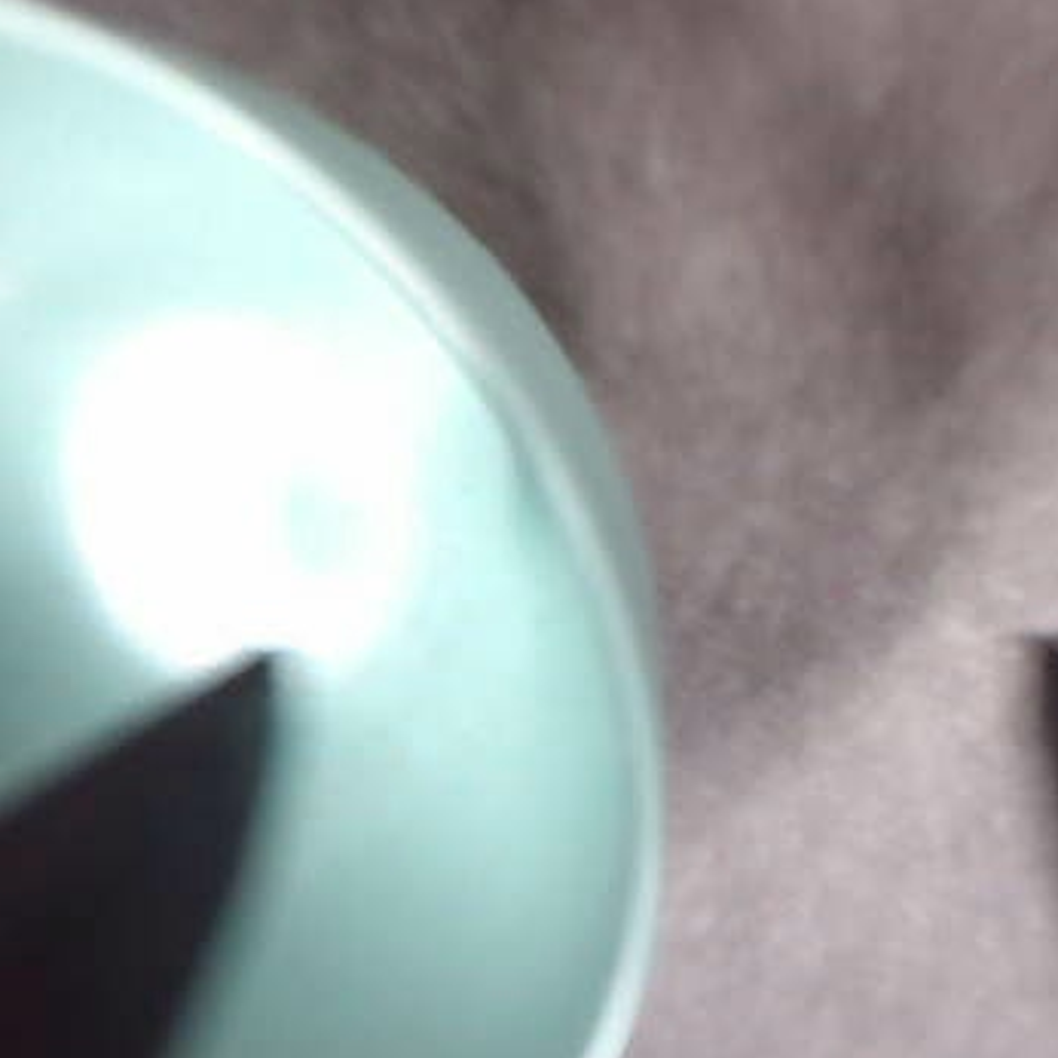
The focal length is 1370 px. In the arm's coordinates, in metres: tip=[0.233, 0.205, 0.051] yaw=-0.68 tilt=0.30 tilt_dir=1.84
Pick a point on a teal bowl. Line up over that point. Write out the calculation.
Teal bowl: at (87, 383)
Going straight down, the gripper lands at: (669, 682)
Error right in the image ≈ -0.073 m
Error up in the image ≈ 0.018 m
Image right, in the arm's axes = (cos(yaw), sin(yaw)) = (cos(-0.68), sin(-0.68)) = (0.778, -0.629)
Image up, in the arm's axes = (-sin(yaw), cos(yaw)) = (0.629, 0.778)
Move = error right × image right + error up × image up = -0.073 × (0.778, -0.629) + 0.018 × (0.629, 0.778) = (-0.045, 0.060) m
Goal = tip + move = (0.233, 0.205) + (-0.045, 0.060) = (0.188, 0.265) m
Length of the move = √((-0.045)² + 0.060²) = 0.075 m
Lined up to begin with (within 0.02 m)? 0.075 ≥ 0.02, so no
